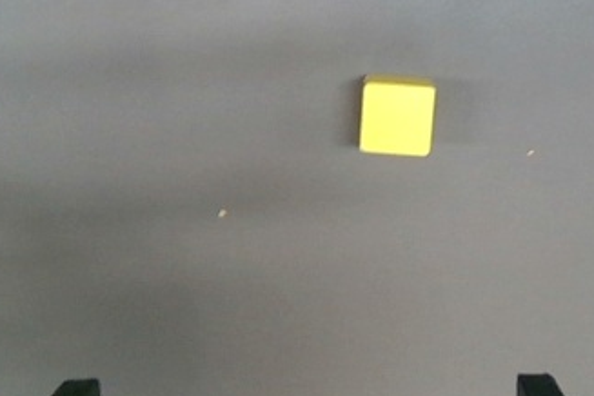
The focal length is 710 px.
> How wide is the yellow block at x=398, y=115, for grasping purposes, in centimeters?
Approximately 5.1 centimeters.
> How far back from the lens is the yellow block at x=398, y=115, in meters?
It's 0.496 meters away.
